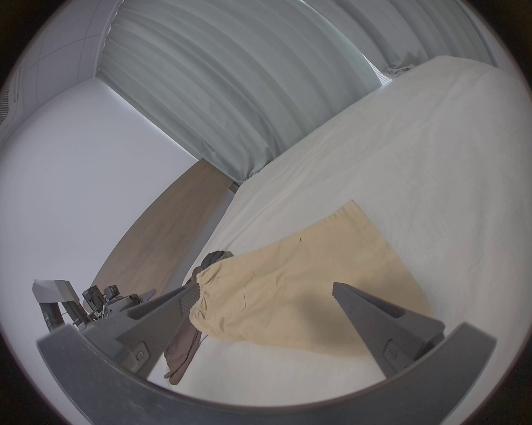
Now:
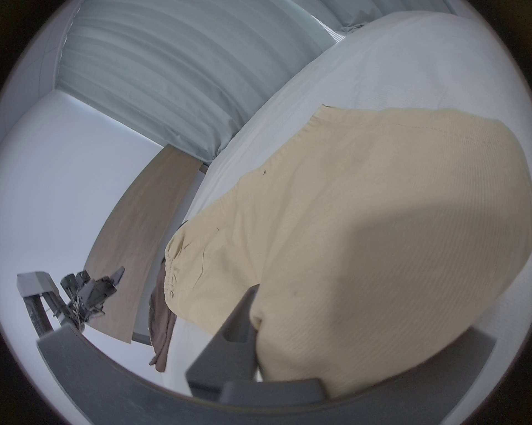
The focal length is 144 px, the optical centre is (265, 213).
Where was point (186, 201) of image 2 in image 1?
[213, 218]
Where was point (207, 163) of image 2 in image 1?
[237, 183]
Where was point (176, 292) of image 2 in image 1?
[211, 332]
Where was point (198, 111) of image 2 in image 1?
[237, 133]
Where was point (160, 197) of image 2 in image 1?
[188, 211]
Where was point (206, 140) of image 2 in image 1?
[240, 161]
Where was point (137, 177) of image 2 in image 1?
[169, 187]
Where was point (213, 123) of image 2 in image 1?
[250, 147]
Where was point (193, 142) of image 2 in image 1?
[227, 161]
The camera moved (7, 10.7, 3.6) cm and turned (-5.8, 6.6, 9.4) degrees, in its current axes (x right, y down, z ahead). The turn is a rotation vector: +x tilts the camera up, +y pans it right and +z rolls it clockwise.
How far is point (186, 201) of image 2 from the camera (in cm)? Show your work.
Same point in image 1: (213, 218)
Lens distortion: too large to triangulate
Depth ~ 104.2 cm
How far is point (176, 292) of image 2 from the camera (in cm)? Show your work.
Same point in image 1: (211, 332)
Lens distortion: too large to triangulate
Depth ~ 24.0 cm
